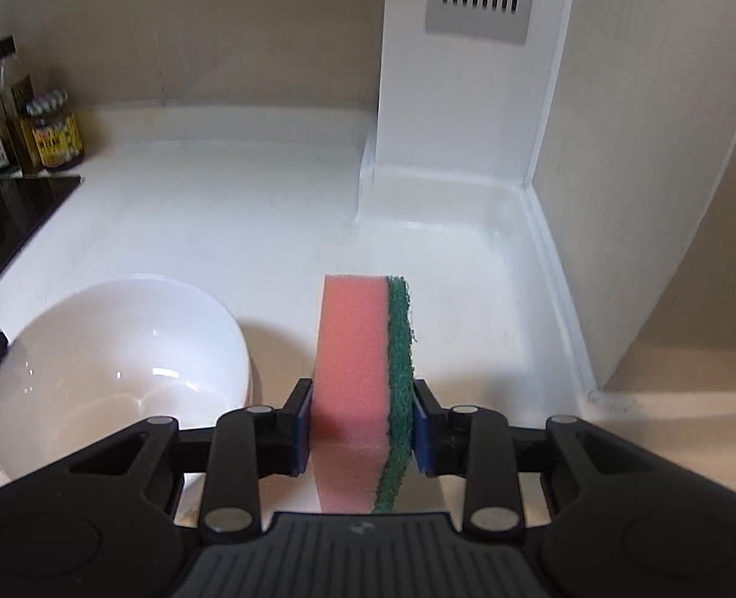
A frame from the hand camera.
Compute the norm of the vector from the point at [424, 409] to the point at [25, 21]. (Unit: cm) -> approx. 69.6 cm
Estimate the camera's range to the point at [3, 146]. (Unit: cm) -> approx. 45.4 cm
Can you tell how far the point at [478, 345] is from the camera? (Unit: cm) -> approx. 32.7 cm
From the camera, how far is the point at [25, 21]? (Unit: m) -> approx. 0.407 m
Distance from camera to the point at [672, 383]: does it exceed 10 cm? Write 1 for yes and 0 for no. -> 1
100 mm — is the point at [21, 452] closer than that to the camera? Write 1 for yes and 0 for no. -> 0
